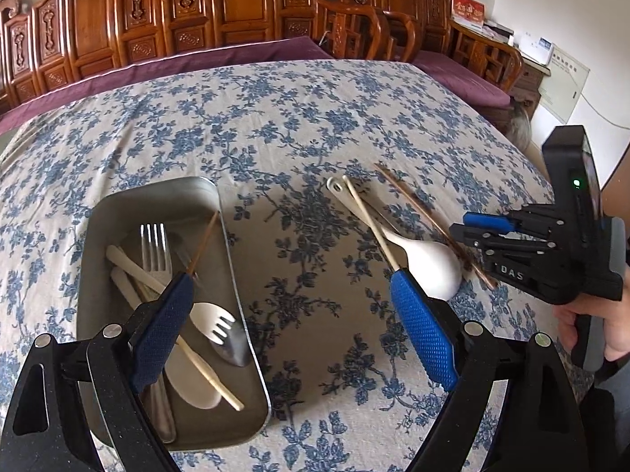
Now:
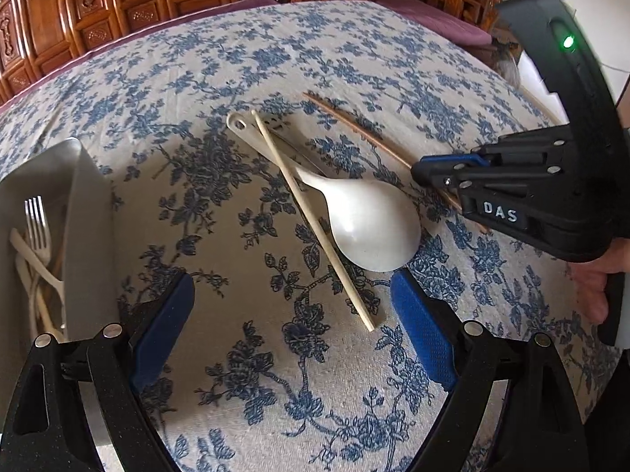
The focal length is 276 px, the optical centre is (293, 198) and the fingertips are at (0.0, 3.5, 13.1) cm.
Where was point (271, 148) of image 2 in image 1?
[362, 209]
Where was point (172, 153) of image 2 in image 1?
[278, 202]
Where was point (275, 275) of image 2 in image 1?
[373, 303]
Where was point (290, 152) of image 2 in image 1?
[373, 213]
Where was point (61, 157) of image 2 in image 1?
[180, 190]
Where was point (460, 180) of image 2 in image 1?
[486, 247]
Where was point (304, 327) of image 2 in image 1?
[393, 337]
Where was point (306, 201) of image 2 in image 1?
[390, 253]
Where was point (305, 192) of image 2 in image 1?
[388, 246]
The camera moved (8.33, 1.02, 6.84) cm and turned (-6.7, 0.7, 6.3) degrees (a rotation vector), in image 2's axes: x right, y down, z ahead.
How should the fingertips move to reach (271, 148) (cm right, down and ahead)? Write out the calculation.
In image 1: (362, 209)
Lens distortion: small
Corrected for the turn = (362, 209) rotated by (6.7, -0.7, -6.3) degrees = (358, 169)
Parallax in x = 358 - 271 = 87 px
Pixels from centre = 358 - 293 = 65 px
Depth = (focal length * move right - pixels from centre * move ahead) / parallax = (276 * 8.33 - 65 * 6.84) / 87 = (2299.08 - 444.6) / 87 = 1854.48 / 87 = 21.3 cm
Right of the camera = (x - centre x) * depth / focal length = (271 - 293) * 21.3 / 276 = -1.7 cm
Down from the camera = (y - centre y) * depth / focal length = (148 - 198) * 21.3 / 276 = -3.9 cm
Offset = (right, down, depth) - fingertips = (-1.7, -3.9, 21.3) - (0.0, 3.5, 13.1) = (-1.7, -7.4, 8.2) cm
Between the fingers? no
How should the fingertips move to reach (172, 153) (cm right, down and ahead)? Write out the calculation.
In image 1: (278, 202)
Lens distortion: too large to triangulate
Depth by eye ~ 21.9 cm
Right of the camera ~ -10.4 cm
Down from the camera ~ -3.9 cm
Offset = (right, down, depth) - fingertips = (-10.4, -3.9, 21.9) - (0.0, 3.5, 13.1) = (-10.4, -7.4, 8.8) cm
Between the fingers? no
